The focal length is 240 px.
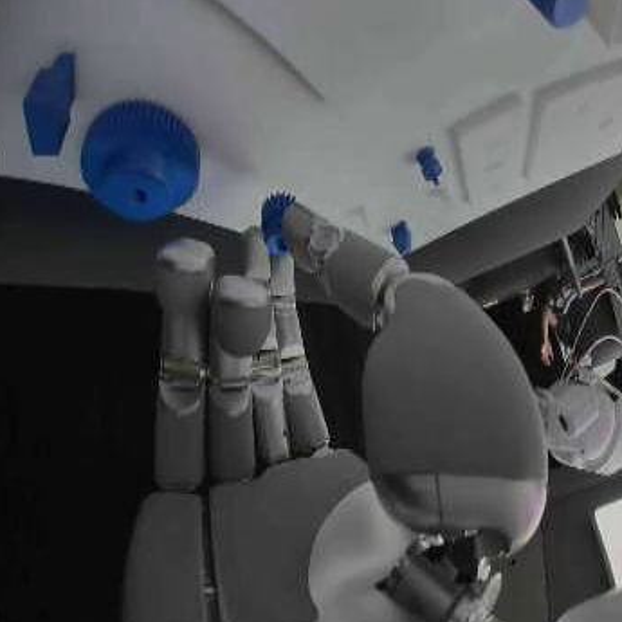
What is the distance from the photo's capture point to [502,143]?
12.3 cm

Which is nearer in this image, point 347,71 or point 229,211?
point 347,71

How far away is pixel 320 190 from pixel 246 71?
3.59 inches

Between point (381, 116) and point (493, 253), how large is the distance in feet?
1.49

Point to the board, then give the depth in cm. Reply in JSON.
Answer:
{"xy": [357, 44], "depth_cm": 7.0}

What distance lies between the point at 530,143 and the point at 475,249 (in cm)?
27.3

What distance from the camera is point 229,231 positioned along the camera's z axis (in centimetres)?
18.9

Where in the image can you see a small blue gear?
(280, 213)

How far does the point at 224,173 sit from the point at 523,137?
21.1 centimetres

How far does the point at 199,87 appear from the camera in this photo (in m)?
0.08

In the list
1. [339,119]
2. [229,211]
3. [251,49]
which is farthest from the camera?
[229,211]

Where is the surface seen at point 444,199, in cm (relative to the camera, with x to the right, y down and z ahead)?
(12.1, -8.3, 19.3)

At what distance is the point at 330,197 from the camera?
0.567 ft

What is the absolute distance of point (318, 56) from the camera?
0.07 meters

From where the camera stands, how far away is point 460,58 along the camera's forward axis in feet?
0.25

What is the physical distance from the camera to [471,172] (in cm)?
15.2

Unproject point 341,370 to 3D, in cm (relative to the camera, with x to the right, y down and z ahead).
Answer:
(12.6, 19.8, 99.0)

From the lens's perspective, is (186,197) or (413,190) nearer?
(186,197)

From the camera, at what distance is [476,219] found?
255mm

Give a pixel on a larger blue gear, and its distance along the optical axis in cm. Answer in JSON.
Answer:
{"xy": [141, 159], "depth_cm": 8.3}
